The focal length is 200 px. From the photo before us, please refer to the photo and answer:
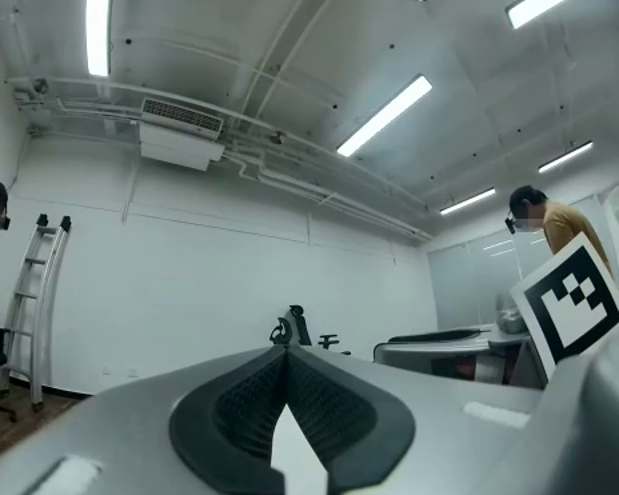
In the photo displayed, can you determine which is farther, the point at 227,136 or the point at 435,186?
the point at 435,186

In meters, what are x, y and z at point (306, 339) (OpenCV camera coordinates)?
(-0.069, 2.833, 5.895)

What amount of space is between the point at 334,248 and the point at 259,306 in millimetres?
3848

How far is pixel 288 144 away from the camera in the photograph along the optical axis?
270.50 inches

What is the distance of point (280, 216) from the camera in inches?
283.98

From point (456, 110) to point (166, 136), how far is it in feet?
30.037

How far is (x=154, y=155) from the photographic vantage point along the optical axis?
4.595 metres

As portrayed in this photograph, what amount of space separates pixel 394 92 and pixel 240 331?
8.477m

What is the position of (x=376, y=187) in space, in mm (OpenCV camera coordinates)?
(3060, -2713, 8903)

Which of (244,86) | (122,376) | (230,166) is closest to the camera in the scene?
(122,376)

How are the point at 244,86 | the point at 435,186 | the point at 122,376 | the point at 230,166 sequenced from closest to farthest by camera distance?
the point at 122,376, the point at 244,86, the point at 230,166, the point at 435,186

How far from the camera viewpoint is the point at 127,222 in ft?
14.125

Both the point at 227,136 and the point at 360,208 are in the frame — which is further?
the point at 360,208

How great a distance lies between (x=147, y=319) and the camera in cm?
399.6

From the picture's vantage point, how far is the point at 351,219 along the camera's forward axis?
9.418 metres

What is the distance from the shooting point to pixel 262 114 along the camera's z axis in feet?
18.722

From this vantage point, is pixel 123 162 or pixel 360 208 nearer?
pixel 123 162

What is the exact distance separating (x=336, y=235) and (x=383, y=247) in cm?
311.9

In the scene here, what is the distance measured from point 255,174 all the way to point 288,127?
1.982m

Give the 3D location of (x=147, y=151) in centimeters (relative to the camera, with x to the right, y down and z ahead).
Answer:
(-447.8, -277.8, 438.7)

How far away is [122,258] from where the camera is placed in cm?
400.7

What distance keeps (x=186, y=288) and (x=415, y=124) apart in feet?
30.134

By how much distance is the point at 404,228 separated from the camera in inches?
392.16
